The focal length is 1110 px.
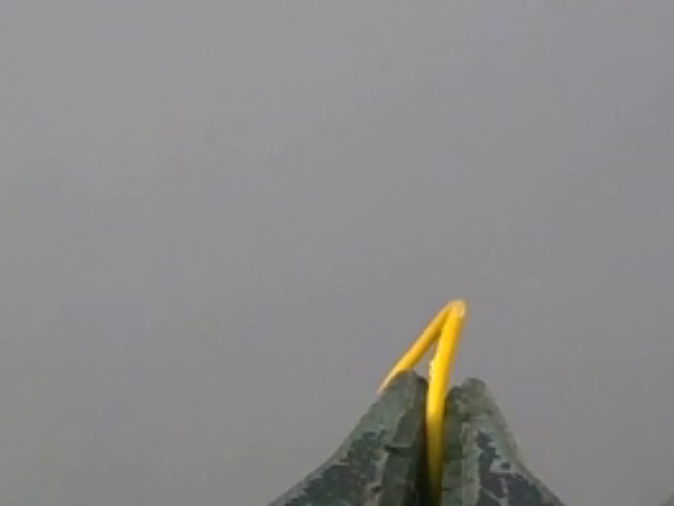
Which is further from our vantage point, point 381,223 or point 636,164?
point 636,164

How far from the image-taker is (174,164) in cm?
66.7

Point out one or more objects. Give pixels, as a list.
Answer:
- yellow cable (430, 338)

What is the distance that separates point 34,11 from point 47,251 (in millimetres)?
131

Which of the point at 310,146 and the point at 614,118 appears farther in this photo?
the point at 614,118

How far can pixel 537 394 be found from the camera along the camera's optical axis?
0.89 metres

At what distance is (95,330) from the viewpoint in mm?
669

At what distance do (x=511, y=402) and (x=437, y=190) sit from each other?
204mm

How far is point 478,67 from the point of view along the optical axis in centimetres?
76.8

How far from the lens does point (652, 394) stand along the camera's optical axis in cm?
97.4

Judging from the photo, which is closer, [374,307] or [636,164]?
[374,307]

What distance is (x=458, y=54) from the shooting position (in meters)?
0.76

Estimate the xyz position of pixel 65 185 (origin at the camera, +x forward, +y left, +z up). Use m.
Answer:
(0.634, 0.147, 0.037)

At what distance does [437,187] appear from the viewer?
0.78 meters

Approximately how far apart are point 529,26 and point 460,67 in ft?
0.22

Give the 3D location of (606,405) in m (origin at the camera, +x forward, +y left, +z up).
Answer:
(0.941, -0.237, -0.133)

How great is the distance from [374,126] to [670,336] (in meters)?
0.39

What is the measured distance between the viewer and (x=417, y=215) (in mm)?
774
